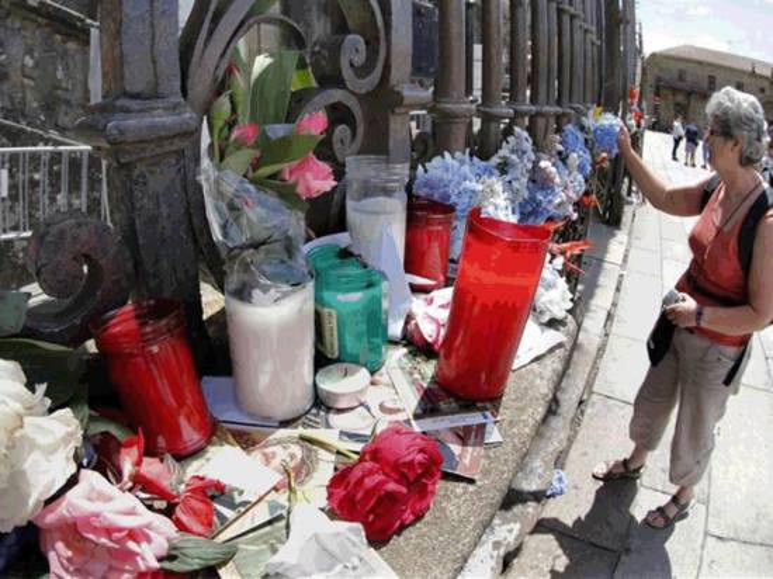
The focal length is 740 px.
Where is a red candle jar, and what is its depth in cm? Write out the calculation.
Location: (491, 305)
Endpoints: (465, 398), (512, 224)
Size in pixels = √((512 − 465)² + (398 − 224)²) = 180 px
Real size ≈ 20.4 cm
Depth = focal length × real size / size in pixels = 740 × 20.4 / 180 = 83.9 cm
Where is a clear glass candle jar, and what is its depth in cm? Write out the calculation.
Location: (273, 353)
Endpoints: (271, 302), (274, 419)
Size in pixels = √((274 − 271)² + (419 − 302)²) = 117 px
Real size ≈ 11.9 cm
Depth = focal length × real size / size in pixels = 740 × 11.9 / 117 = 75.3 cm
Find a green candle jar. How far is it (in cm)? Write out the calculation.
Location: (350, 315)
Endpoints: (342, 263), (360, 364)
Size in pixels = √((360 − 342)² + (364 − 263)²) = 103 px
Real size ≈ 11.6 cm
Depth = focal length × real size / size in pixels = 740 × 11.6 / 103 = 83.3 cm
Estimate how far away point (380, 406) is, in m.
0.833
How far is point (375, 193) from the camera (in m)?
0.976
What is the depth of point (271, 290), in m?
0.727
